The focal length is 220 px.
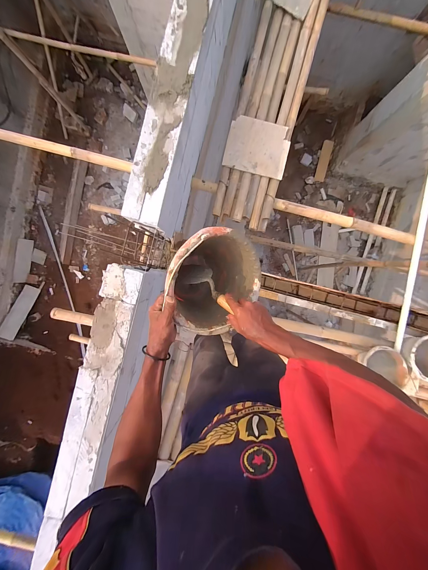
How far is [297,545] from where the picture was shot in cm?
15.7

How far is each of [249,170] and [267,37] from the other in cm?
78.3

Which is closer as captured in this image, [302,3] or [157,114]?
[157,114]

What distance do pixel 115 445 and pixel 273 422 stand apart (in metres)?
0.296

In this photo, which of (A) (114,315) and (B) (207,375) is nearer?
(B) (207,375)

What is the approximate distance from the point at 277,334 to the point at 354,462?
289 mm

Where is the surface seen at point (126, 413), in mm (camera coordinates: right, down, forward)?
(-167, 244, 422)

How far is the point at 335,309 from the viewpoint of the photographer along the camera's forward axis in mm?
1355

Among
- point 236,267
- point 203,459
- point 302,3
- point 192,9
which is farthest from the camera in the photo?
point 302,3

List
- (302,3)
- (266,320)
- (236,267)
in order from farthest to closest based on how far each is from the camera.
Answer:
(302,3) > (236,267) > (266,320)

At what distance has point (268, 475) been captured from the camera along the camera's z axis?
0.218 m

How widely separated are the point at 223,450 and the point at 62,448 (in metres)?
0.996

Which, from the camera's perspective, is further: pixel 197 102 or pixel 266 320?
pixel 197 102

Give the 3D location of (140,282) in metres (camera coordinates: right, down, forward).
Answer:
(-0.296, -0.009, 0.898)

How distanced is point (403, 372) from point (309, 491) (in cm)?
150.3

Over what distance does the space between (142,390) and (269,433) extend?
25.9cm

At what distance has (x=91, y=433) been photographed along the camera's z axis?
899mm

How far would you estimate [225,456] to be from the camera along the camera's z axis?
254mm

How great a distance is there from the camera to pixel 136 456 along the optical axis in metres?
0.380

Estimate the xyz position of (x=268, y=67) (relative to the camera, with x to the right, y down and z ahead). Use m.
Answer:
(0.327, -1.314, 1.345)

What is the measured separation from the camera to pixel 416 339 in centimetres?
126.1

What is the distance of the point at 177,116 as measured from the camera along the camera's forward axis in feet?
2.911

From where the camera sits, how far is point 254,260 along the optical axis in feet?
1.898
